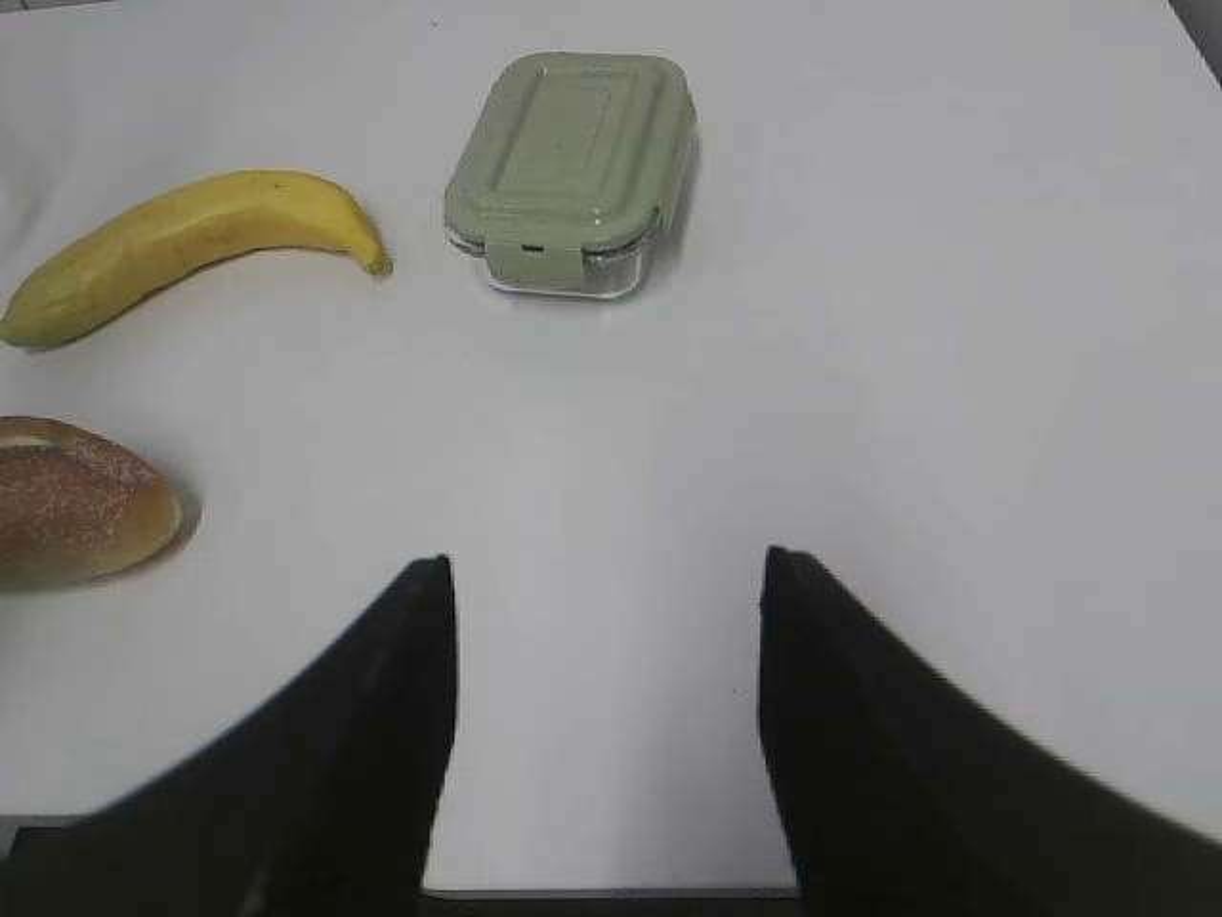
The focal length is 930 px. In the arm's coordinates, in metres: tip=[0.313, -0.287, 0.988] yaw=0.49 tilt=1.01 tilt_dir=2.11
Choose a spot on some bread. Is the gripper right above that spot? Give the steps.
Bread: pixel (77, 501)
Spot straight below the gripper: (652, 882)
Error right in the image ≈ -0.216 m
Error up in the image ≈ 0.135 m
Image right, in the arm's axes = (cos(yaw), sin(yaw)) = (cos(0.49), sin(0.49)) = (0.882, 0.471)
Image up, in the arm's axes = (-sin(yaw), cos(yaw)) = (-0.471, 0.882)
Move = error right × image right + error up × image up = -0.216 × (0.882, 0.471) + 0.135 × (-0.471, 0.882) = (-0.254, 0.017) m
New position = tip + move = (0.313, -0.287) + (-0.254, 0.017) = (0.059, -0.270) m
Distance to move = √((-0.254)² + 0.017²) = 0.255 m
Lined up (within 0.02 m)? 0.255 ≥ 0.02, so no
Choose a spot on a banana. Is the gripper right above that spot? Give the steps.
Banana: pixel (193, 237)
Spot straight below the gripper: (652, 882)
Error right in the image ≈ -0.225 m
Error up in the image ≈ 0.308 m
Image right, in the arm's axes = (cos(yaw), sin(yaw)) = (cos(0.49), sin(0.49)) = (0.882, 0.471)
Image up, in the arm's axes = (-sin(yaw), cos(yaw)) = (-0.471, 0.882)
Move = error right × image right + error up × image up = -0.225 × (0.882, 0.471) + 0.308 × (-0.471, 0.882) = (-0.344, 0.166) m
New position = tip + move = (0.313, -0.287) + (-0.344, 0.166) = (-0.031, -0.121) m
Distance to move = √((-0.344)² + 0.166²) = 0.382 m
Lined up (within 0.02 m)? 0.382 ≥ 0.02, so no
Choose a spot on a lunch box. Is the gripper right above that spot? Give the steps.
Lunch box: pixel (569, 172)
Spot straight below the gripper: (652, 882)
Error right in the image ≈ -0.025 m
Error up in the image ≈ 0.295 m
Image right, in the arm's axes = (cos(yaw), sin(yaw)) = (cos(0.49), sin(0.49)) = (0.882, 0.471)
Image up, in the arm's axes = (-sin(yaw), cos(yaw)) = (-0.471, 0.882)
Move = error right × image right + error up × image up = -0.025 × (0.882, 0.471) + 0.295 × (-0.471, 0.882) = (-0.161, 0.248) m
New position = tip + move = (0.313, -0.287) + (-0.161, 0.248) = (0.152, -0.039) m
Distance to move = √((-0.161)² + 0.248²) = 0.296 m
Lined up (within 0.02 m)? 0.296 ≥ 0.02, so no
